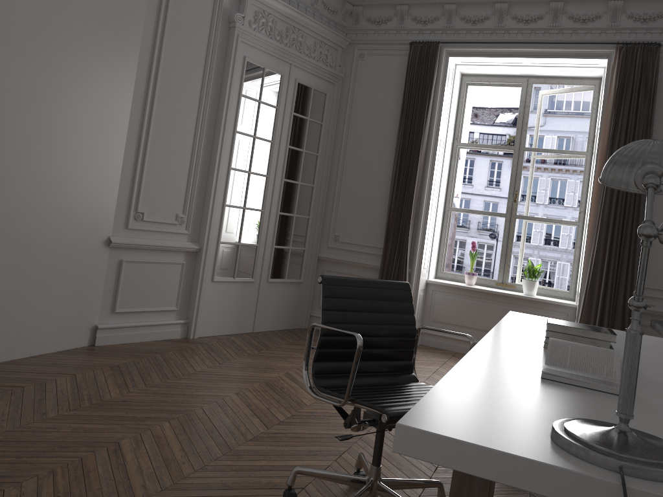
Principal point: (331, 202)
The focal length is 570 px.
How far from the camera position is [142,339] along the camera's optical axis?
456 cm

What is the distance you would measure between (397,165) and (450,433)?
15.8ft

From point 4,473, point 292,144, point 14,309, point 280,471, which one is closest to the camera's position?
point 4,473

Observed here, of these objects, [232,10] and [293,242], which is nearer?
[232,10]

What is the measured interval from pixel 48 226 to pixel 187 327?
1.59 metres

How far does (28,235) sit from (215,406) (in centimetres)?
163

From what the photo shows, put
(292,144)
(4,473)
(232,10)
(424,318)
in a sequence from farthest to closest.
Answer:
1. (424,318)
2. (292,144)
3. (232,10)
4. (4,473)

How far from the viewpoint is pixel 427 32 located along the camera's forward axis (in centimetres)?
596

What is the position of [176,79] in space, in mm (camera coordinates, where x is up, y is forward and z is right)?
(992, 4645, -1259)

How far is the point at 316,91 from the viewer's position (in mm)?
5931

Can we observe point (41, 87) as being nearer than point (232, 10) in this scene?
Yes

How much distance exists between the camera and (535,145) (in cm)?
658

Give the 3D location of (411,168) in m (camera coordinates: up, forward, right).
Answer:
(0.34, 5.84, 0.82)

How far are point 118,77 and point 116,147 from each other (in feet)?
1.66

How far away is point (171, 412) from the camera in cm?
311

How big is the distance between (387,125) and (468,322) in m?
2.22

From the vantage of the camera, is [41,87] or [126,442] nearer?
[126,442]

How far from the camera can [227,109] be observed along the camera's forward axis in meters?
4.99

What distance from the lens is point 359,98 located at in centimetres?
622

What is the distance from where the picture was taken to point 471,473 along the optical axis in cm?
111

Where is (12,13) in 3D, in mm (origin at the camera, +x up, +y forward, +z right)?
(1111, 3378, -1882)

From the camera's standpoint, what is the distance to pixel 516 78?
6.25 metres

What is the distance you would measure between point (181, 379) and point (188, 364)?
1.27 feet
